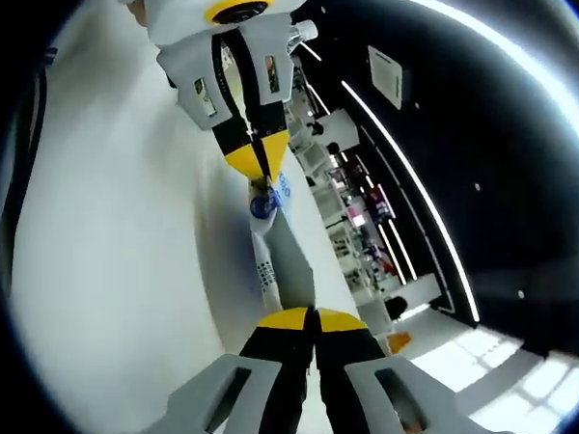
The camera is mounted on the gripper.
What is the distance between the camera and point <432, 341>?

Maybe 237.4 cm.

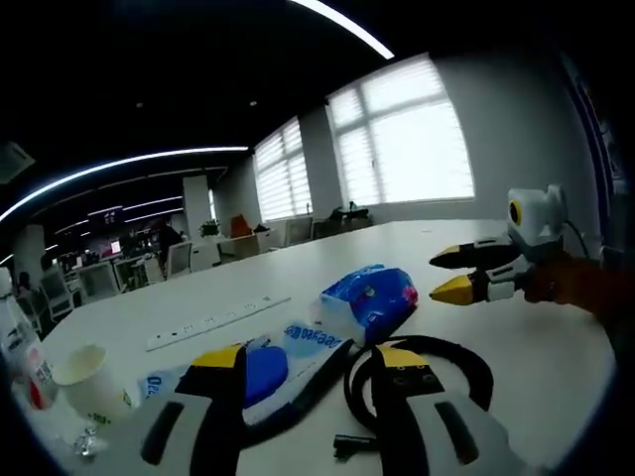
What is the distance between the camera and point <305, 169>?

Maybe 325.1 cm.

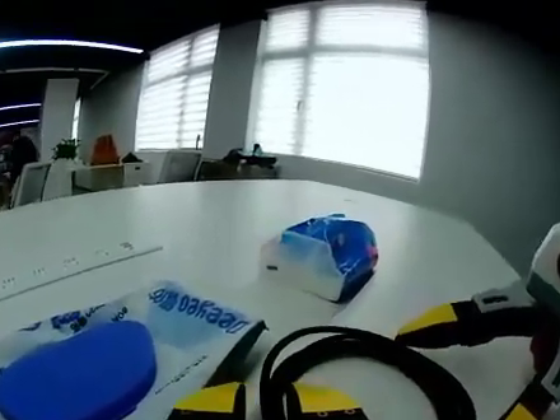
What is the distance between the camera and point <201, 138>?

Maybe 311.7 cm.

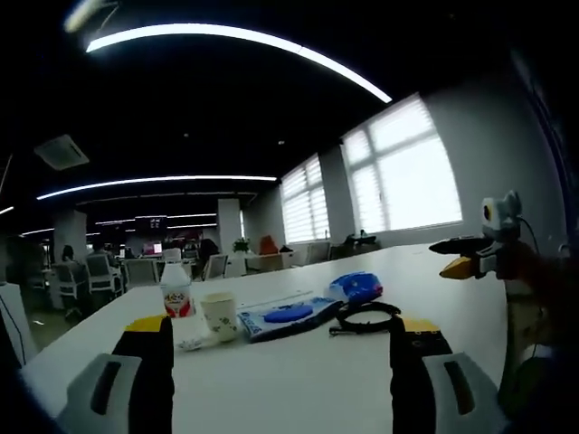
What is the distance between the camera and point <366, 280>?

Maybe 47.1 cm.

